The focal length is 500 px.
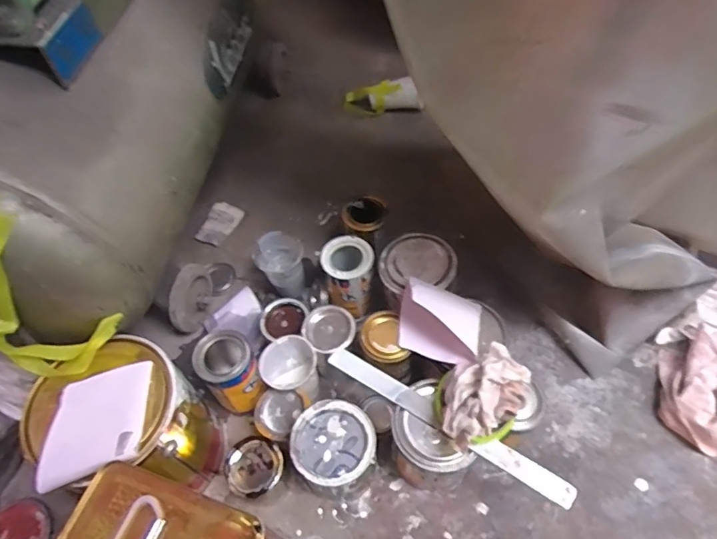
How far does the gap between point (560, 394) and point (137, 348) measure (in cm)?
59.6

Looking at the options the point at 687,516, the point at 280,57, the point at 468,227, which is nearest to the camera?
the point at 687,516

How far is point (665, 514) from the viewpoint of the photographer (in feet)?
2.114

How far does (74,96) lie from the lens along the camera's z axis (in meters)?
0.529

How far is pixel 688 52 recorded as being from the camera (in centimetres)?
34.7

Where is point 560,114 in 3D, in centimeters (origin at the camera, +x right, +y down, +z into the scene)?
(16.7, -12.9, 41.6)

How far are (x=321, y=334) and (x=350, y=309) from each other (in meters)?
0.093

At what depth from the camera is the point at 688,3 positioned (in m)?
0.338

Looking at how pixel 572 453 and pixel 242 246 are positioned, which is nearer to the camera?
pixel 572 453

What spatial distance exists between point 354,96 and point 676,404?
861mm

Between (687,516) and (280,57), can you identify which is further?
(280,57)

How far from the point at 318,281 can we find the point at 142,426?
1.237 ft

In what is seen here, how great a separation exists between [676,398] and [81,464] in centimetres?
75.2

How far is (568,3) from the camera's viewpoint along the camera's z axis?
390mm

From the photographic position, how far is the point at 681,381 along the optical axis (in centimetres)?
71.9

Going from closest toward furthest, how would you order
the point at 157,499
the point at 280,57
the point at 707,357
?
the point at 157,499 < the point at 707,357 < the point at 280,57

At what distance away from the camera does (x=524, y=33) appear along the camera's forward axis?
41.6cm

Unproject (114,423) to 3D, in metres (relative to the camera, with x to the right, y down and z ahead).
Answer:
(-0.257, 0.163, 0.528)

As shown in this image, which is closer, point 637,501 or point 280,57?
point 637,501

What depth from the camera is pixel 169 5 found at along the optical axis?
0.653 meters

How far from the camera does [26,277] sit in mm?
481

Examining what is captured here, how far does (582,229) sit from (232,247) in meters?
0.671

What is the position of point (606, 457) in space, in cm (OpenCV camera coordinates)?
(34.3, 26.1, 69.4)
